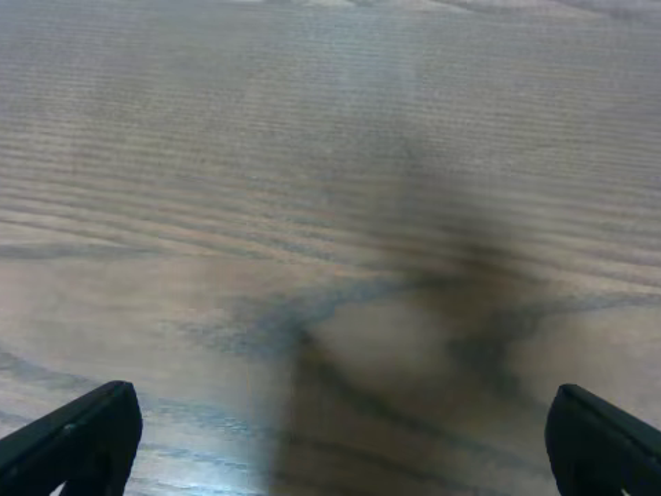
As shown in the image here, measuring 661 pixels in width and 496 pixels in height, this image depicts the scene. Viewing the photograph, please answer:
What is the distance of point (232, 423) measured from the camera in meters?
0.185

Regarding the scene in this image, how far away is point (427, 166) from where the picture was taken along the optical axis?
231 mm

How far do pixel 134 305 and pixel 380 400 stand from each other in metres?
0.120

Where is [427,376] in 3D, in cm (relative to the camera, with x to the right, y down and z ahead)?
(4.1, 5.4, 18.8)

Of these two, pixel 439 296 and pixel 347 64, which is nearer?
pixel 439 296

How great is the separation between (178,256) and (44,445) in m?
0.153

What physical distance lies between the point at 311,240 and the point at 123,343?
0.097m

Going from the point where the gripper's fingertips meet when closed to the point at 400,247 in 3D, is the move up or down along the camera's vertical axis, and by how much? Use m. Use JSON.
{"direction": "up", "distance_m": 0.034}

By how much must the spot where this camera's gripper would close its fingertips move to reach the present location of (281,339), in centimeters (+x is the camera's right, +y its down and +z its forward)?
(-2.2, 0.7, 10.3)

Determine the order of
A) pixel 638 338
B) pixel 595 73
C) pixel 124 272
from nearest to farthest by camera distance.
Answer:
1. pixel 638 338
2. pixel 124 272
3. pixel 595 73

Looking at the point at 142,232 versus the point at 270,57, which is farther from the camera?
the point at 270,57

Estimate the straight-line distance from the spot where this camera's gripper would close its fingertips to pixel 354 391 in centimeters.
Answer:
9.6

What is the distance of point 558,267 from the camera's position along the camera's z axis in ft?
0.671

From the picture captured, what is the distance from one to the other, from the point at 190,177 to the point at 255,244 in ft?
0.177

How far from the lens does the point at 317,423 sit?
0.183 meters

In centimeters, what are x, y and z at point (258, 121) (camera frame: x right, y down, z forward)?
(-4.0, -7.0, 24.8)

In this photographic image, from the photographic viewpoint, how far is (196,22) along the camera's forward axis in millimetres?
282

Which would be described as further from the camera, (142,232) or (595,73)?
(595,73)

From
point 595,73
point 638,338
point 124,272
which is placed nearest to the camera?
point 638,338

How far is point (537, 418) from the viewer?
179 mm

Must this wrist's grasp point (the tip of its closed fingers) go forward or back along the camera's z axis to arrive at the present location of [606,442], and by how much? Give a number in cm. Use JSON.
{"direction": "back", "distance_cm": 2.2}

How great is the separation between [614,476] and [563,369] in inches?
4.93

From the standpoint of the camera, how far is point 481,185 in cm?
22.4

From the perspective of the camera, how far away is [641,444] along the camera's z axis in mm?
67

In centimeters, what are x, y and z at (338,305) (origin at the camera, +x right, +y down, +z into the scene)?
(0.3, 2.6, 20.3)

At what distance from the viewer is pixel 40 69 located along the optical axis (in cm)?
27.2

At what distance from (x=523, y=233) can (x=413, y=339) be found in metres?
0.075
